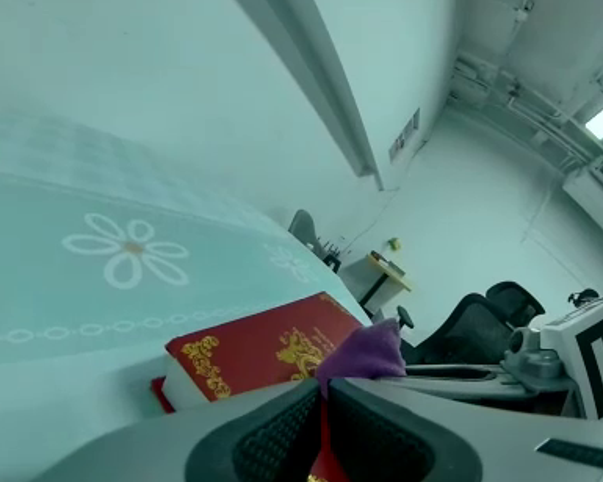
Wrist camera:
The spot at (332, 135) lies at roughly 151.1 cm from the camera.
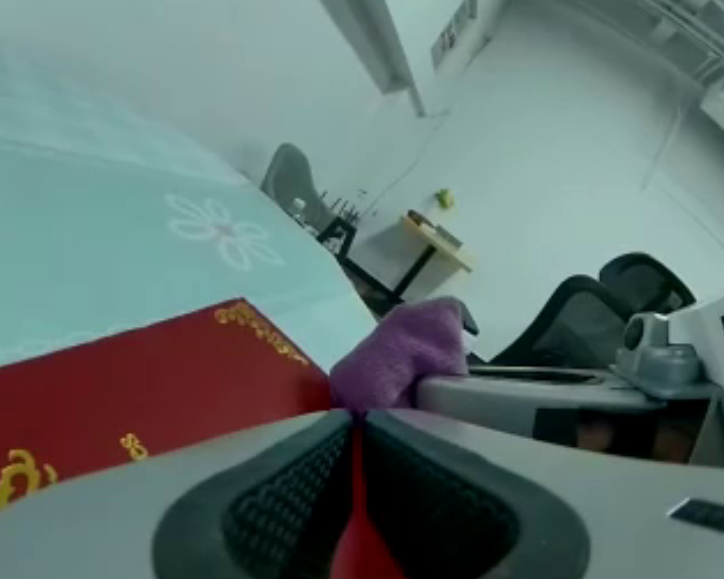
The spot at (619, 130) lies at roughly 220.2 cm from the camera.
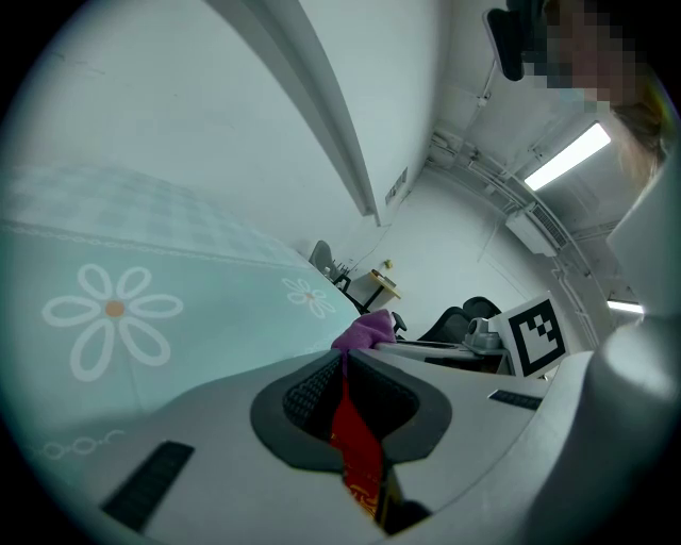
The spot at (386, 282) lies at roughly 241.8 cm from the camera.
